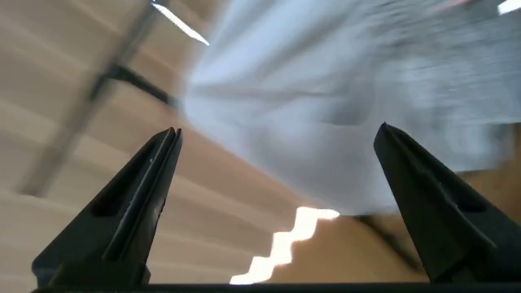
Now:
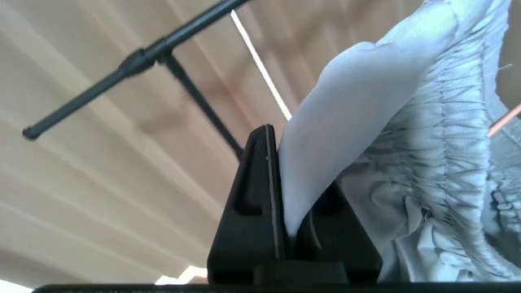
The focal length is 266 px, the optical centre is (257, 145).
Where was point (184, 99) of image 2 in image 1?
[160, 111]
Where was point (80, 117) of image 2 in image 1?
[74, 165]
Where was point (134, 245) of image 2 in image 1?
[176, 268]
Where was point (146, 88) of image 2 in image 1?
[121, 113]
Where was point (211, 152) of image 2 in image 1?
[207, 152]
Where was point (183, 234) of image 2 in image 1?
[217, 241]
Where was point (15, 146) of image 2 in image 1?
[28, 216]
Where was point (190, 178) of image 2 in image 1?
[199, 184]
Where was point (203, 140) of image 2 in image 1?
[194, 143]
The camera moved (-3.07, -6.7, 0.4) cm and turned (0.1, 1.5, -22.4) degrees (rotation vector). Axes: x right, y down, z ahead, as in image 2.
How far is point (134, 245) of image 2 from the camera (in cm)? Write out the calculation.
Match in image 1: (176, 268)
Lens distortion: small
With the camera's turn undone = (176, 268) rotated by (-0.1, -1.5, 22.4) degrees = (127, 228)
Parallax in y = 228 - 245 = -17 px
Pixels from centre = 228 - 145 = 83 px
Depth = (focal length * move down - pixels from centre * move ahead) / parallax = (266 * (-6.7) - 83 * 0.4) / (-17) = (-1782.2 - 33.2) / (-17) = -1815.4 / (-17) = 106.8 cm
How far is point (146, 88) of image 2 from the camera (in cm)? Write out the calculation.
Match in image 1: (121, 113)
Lens distortion: small
With the camera's turn undone = (121, 113) rotated by (-0.1, -1.5, 22.4) degrees = (135, 62)
Parallax in y = 62 - 88 = -26 px
Pixels from centre = 62 - 145 = -83 px
Depth = (focal length * move down - pixels from centre * move ahead) / parallax = (266 * (-6.7) - (-83) * 0.4) / (-26) = (-1782.2 - (-33.2)) / (-26) = -1749 / (-26) = 67.3 cm
